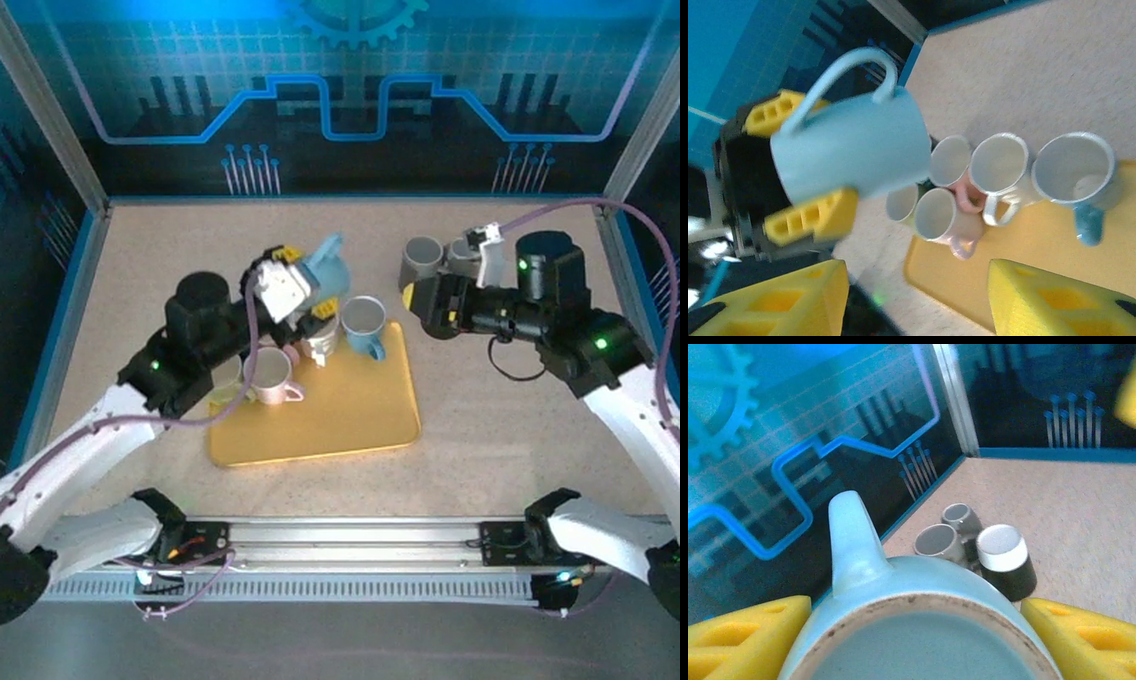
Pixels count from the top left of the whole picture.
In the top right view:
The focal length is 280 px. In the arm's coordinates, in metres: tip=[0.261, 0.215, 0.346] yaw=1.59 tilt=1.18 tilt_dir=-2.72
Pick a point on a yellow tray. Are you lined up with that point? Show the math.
Yellow tray: pixel (1024, 245)
Going straight down, the gripper lands at: (1129, 316)
Error right in the picture ≈ -0.096 m
Error up in the picture ≈ 0.098 m
Picture right, in the arm's axes = (cos(yaw), sin(yaw)) = (cos(1.59), sin(1.59)) = (-0.019, 1.000)
Picture up, in the arm's axes = (-sin(yaw), cos(yaw)) = (-1.000, -0.019)
Move = error right × picture right + error up × picture up = -0.096 × (-0.019, 1.000) + 0.098 × (-1.000, -0.019) = (-0.096, -0.098) m
Target = tip + move = (0.261, 0.215) + (-0.096, -0.098) = (0.165, 0.117) m
Distance to move = √((-0.096)² + (-0.098)²) = 0.137 m
Lined up (within 0.02 m)? 0.137 ≥ 0.02, so no
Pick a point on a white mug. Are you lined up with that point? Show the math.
White mug: pixel (999, 164)
Going straight down, the gripper lands at: (1129, 316)
Error right in the picture ≈ -0.072 m
Error up in the picture ≈ 0.190 m
Picture right, in the arm's axes = (cos(yaw), sin(yaw)) = (cos(1.59), sin(1.59)) = (-0.019, 1.000)
Picture up, in the arm's axes = (-sin(yaw), cos(yaw)) = (-1.000, -0.019)
Move = error right × picture right + error up × picture up = -0.072 × (-0.019, 1.000) + 0.190 × (-1.000, -0.019) = (-0.189, -0.076) m
Target = tip + move = (0.261, 0.215) + (-0.189, -0.076) = (0.072, 0.139) m
Distance to move = √((-0.189)² + (-0.076)²) = 0.204 m
Lined up (within 0.02 m)? 0.204 ≥ 0.02, so no
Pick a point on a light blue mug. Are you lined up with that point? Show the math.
Light blue mug: pixel (863, 140)
Going straight down, the gripper lands at: (1129, 316)
Error right in the picture ≈ -0.060 m
Error up in the picture ≈ 0.095 m
Picture right, in the arm's axes = (cos(yaw), sin(yaw)) = (cos(1.59), sin(1.59)) = (-0.019, 1.000)
Picture up, in the arm's axes = (-sin(yaw), cos(yaw)) = (-1.000, -0.019)
Move = error right × picture right + error up × picture up = -0.060 × (-0.019, 1.000) + 0.095 × (-1.000, -0.019) = (-0.094, -0.062) m
Target = tip + move = (0.261, 0.215) + (-0.094, -0.062) = (0.167, 0.153) m
Distance to move = √((-0.094)² + (-0.062)²) = 0.113 m
Lined up (within 0.02 m)? 0.113 ≥ 0.02, so no
